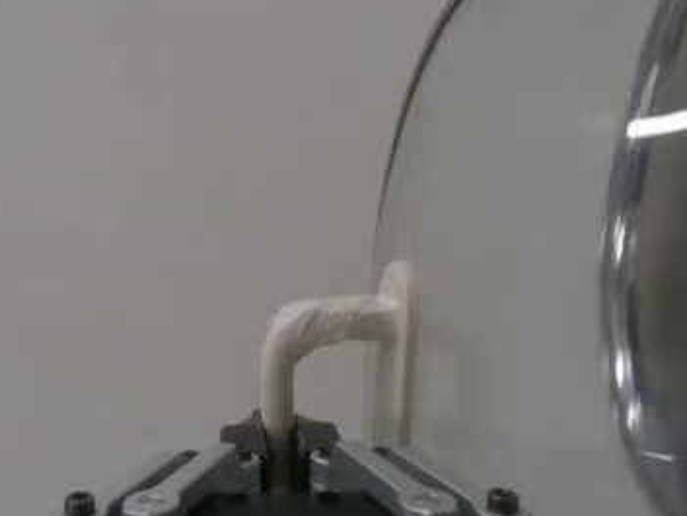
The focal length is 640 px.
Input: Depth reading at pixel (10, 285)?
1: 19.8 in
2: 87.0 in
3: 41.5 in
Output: 1
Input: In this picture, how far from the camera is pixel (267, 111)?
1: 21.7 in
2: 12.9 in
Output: 1
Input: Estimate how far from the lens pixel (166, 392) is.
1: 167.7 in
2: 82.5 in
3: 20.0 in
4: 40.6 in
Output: 3
